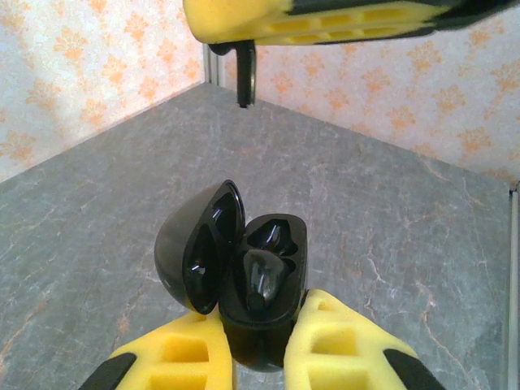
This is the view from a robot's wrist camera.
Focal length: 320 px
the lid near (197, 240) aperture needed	22 millimetres
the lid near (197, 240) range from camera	77 millimetres
